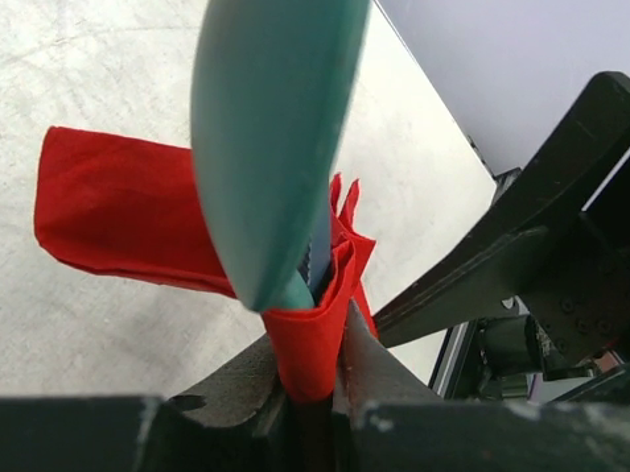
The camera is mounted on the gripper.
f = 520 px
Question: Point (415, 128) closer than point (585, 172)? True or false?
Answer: False.

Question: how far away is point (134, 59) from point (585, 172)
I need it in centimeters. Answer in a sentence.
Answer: The vector from point (585, 172) to point (134, 59) has a length of 31.0 centimeters.

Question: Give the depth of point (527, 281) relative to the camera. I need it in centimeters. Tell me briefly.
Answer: The depth of point (527, 281) is 20.8 centimeters.

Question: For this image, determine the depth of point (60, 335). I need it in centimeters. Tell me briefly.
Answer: The image puts point (60, 335) at a depth of 28.6 centimeters.

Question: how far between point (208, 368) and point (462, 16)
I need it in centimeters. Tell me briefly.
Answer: The straight-line distance between point (208, 368) and point (462, 16) is 53.2 centimeters.

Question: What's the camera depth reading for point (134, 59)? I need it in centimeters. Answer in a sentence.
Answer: From where the picture was taken, point (134, 59) is about 36.7 centimeters away.

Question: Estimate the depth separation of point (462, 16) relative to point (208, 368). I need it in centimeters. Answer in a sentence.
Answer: Along the optical axis, point (462, 16) is offset behind point (208, 368) by 29.9 centimeters.

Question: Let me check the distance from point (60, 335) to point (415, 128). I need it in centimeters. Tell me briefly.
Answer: The distance separating point (60, 335) and point (415, 128) is roughly 43.6 centimeters.

